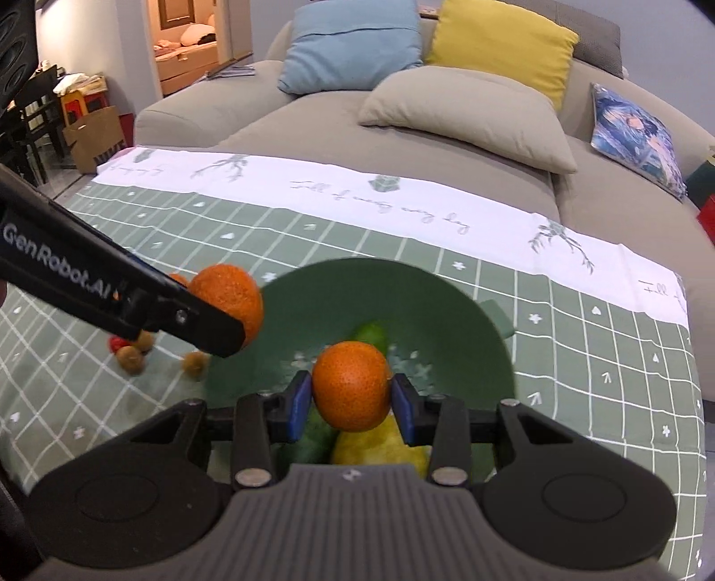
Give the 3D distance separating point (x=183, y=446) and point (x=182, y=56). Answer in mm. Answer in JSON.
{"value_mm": 3833}

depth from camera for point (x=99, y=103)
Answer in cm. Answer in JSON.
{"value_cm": 151.5}

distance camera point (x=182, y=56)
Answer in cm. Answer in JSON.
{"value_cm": 240.1}

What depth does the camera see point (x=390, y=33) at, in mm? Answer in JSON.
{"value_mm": 766}

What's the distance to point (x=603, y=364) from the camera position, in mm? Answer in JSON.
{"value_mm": 283}

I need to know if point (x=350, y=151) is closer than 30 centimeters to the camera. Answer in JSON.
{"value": false}

